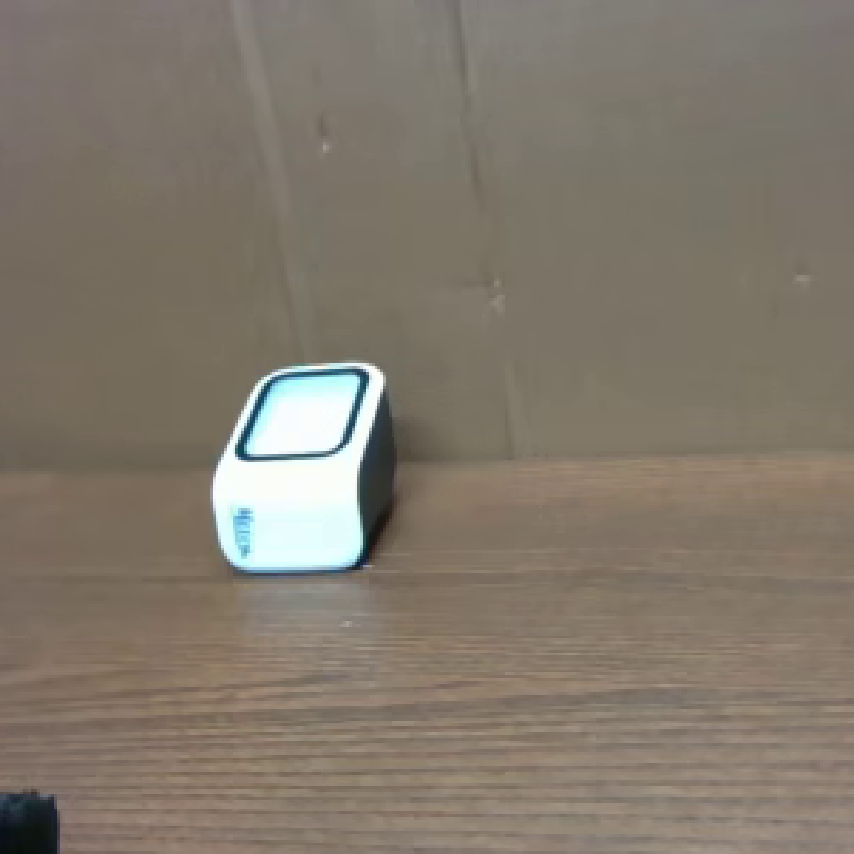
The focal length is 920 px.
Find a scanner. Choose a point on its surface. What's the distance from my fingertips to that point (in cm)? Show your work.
Where the fingertips would meet: pixel (495, 845), depth ≈ 9.5 cm
Scanner: pixel (302, 466), depth ≈ 52.5 cm
Ahead = object depth − fingertip depth = 52.5 − 9.5 = 43.0 cm
Right of the fingertips ≈ -11.1 cm
Down from the fingertips ≈ -5.8 cm
Distance = √(ahead² + right² + down²) = √(43.0² + (-11.1)² + (-5.8)²) = 44.8 cm
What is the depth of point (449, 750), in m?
0.385
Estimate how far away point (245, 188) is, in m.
0.618
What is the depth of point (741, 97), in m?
0.525
